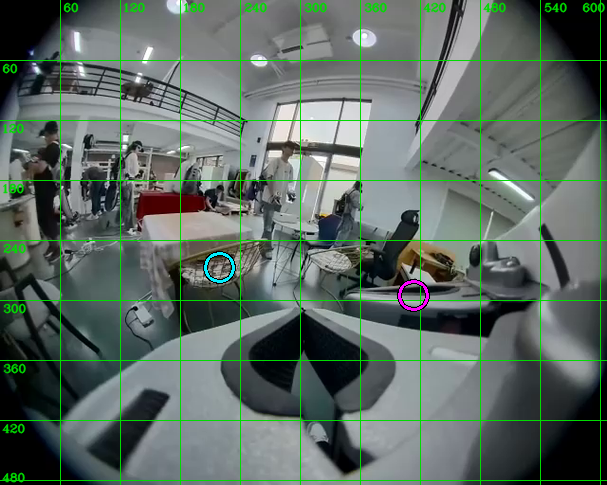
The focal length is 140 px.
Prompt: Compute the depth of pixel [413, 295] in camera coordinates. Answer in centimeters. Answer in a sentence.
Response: The picture puts pixel [413, 295] at a depth of 7 centimeters.

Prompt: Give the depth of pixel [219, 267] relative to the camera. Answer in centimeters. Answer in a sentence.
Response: Measured from the camera, pixel [219, 267] is 77 centimeters away.

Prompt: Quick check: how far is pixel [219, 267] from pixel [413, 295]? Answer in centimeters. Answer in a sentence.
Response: The estimated distance from pixel [413, 295] to pixel [219, 267] is 91 centimeters.

